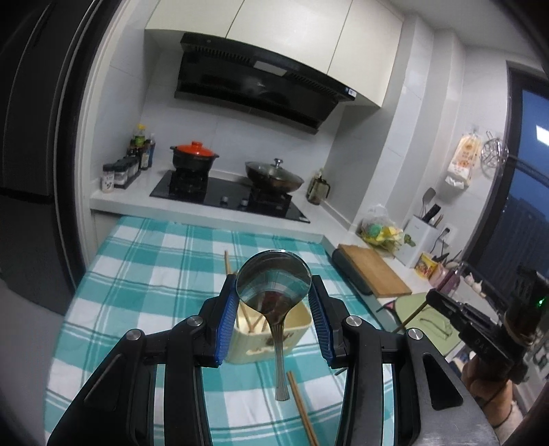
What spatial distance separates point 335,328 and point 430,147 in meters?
1.196

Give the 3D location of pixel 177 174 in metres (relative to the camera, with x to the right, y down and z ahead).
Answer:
(-0.449, -0.249, 0.915)

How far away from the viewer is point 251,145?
4.123ft

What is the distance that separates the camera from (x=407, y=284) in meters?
0.780

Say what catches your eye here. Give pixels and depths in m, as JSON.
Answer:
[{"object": "tablecloth", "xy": [154, 261], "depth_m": 0.547}, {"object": "spoon", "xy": [275, 292], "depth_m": 0.113}]

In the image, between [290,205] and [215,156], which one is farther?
[290,205]

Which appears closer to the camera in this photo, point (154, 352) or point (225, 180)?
point (154, 352)

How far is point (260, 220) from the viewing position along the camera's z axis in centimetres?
89.2

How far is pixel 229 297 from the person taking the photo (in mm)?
102

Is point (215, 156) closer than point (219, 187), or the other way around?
point (215, 156)

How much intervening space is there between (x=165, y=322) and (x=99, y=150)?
706 millimetres

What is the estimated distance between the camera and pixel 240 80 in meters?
0.893

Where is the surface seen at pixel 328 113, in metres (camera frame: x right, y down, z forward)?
(0.334, -0.673, 1.096)

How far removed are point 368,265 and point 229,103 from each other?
1138mm

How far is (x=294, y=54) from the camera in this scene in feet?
2.347

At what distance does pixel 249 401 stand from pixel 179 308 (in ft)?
0.872

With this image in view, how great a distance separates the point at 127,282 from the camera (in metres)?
0.437

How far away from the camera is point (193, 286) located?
0.523 metres
